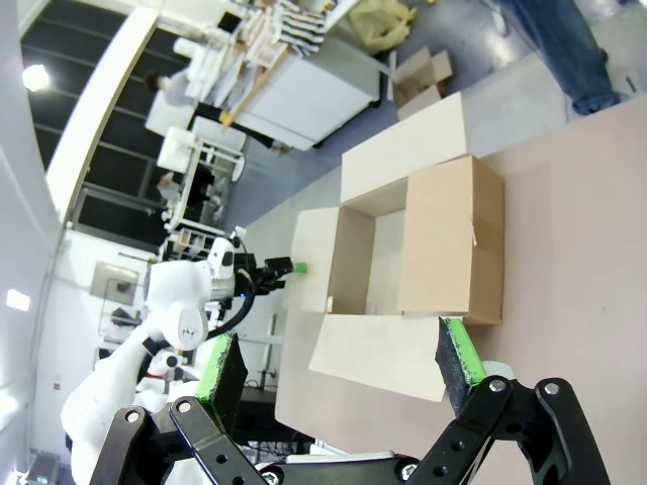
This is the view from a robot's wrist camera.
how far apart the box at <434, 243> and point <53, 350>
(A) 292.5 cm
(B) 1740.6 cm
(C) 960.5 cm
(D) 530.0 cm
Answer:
D
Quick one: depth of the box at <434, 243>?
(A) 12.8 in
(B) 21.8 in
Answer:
B
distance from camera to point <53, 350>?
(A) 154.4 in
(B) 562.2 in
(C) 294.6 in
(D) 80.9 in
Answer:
A
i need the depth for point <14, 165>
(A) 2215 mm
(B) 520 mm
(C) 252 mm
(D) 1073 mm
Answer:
A
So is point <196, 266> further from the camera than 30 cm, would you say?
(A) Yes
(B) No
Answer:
A
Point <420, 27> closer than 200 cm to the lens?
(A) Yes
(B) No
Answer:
B
